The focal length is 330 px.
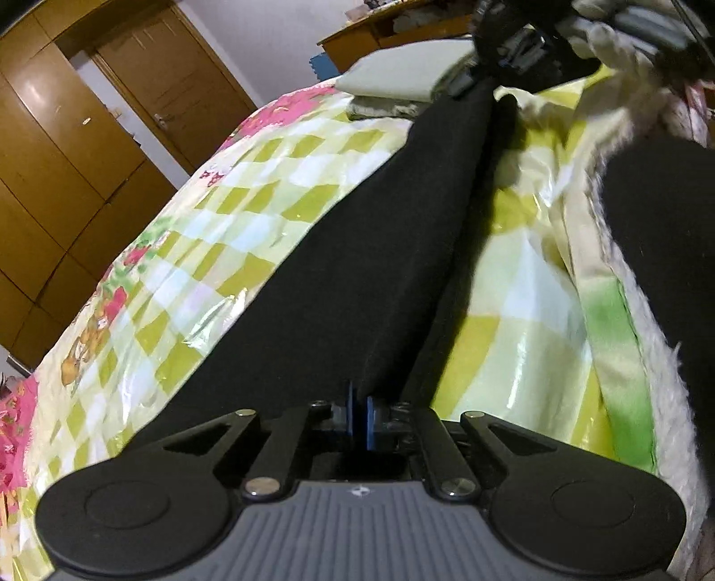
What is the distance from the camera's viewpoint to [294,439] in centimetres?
8.3

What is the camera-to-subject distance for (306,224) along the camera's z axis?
31.6 centimetres

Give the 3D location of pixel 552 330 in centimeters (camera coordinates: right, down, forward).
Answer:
(8.8, 0.9, 13.5)

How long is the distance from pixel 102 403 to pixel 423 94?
56.8 centimetres

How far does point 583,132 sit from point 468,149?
0.300 ft

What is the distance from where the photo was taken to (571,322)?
0.14 meters

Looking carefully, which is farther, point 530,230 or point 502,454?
point 530,230

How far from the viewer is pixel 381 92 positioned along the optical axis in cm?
38.4

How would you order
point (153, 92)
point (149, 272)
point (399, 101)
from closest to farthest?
point (399, 101) → point (149, 272) → point (153, 92)

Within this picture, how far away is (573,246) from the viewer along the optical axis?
0.475 ft

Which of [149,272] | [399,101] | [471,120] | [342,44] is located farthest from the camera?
[342,44]

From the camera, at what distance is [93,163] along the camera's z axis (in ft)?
4.84

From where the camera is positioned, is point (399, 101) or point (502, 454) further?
point (399, 101)

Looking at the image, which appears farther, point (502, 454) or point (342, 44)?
point (342, 44)

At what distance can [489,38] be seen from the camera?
186mm

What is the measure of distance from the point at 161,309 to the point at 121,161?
2059mm

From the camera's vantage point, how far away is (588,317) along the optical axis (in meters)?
0.13

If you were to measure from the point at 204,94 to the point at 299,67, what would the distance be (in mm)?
923

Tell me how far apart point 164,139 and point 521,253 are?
9.837ft

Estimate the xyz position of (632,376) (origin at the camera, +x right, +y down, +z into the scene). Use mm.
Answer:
(110, 27, 100)

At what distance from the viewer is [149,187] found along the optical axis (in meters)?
1.82

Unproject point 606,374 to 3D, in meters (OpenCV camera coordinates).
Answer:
(0.105, 0.027, 0.111)

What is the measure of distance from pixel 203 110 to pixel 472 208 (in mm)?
3091
